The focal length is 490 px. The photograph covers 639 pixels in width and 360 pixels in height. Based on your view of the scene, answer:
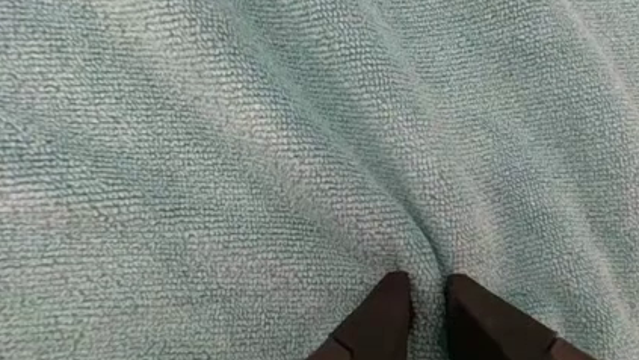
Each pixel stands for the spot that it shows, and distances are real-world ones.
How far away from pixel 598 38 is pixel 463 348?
0.093 meters

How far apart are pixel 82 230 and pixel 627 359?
0.125 m

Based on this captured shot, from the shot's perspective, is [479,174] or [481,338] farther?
[479,174]

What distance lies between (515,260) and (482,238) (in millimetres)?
10

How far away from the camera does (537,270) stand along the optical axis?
0.356 feet

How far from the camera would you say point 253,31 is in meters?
0.111

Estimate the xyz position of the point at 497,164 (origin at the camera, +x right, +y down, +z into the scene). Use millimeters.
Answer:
(42, -4, 112)

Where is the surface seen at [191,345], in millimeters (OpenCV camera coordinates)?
(-26, 34, 101)

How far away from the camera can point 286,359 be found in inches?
4.01

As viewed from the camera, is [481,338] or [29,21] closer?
[481,338]

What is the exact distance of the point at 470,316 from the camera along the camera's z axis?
8.1 centimetres

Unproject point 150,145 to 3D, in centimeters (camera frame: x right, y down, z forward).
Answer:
(-3.4, -0.7, 10.5)

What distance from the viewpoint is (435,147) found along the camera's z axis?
109mm

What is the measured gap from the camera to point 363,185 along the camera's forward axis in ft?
0.346

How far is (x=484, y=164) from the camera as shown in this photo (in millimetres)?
111

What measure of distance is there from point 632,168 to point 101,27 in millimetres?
124

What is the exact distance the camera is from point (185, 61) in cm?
10.5

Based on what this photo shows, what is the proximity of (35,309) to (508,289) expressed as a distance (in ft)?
0.323

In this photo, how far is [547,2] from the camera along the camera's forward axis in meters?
0.119

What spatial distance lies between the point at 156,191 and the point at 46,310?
0.101 feet

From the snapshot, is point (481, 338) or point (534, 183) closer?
point (481, 338)
